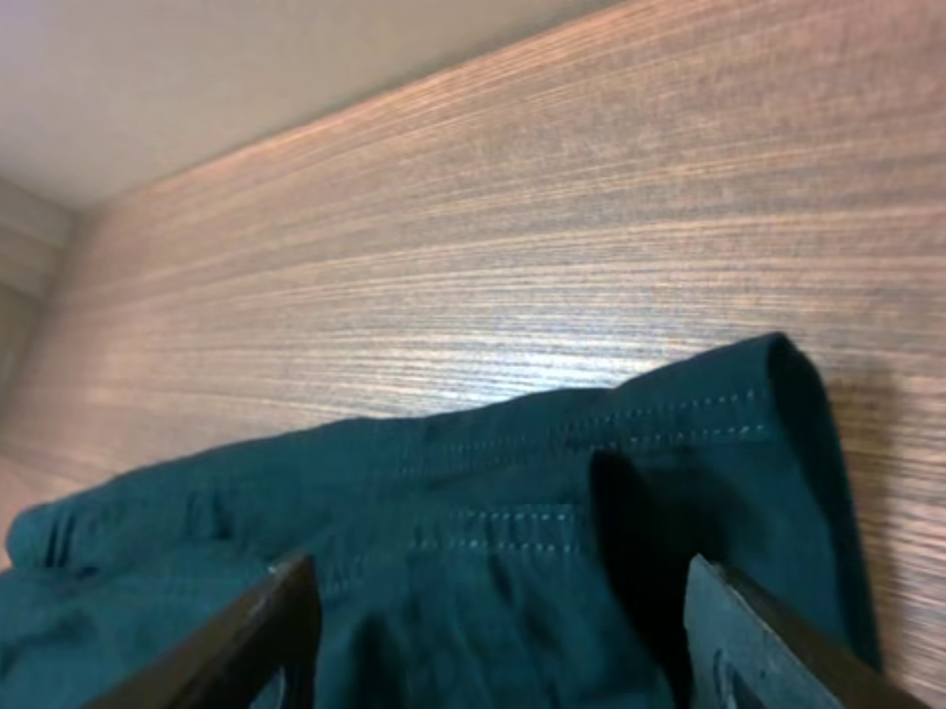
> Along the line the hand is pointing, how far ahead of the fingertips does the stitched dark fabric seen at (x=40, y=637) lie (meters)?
About 0.151 m.
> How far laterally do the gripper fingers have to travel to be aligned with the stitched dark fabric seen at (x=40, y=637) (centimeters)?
Left: 23.6 cm.
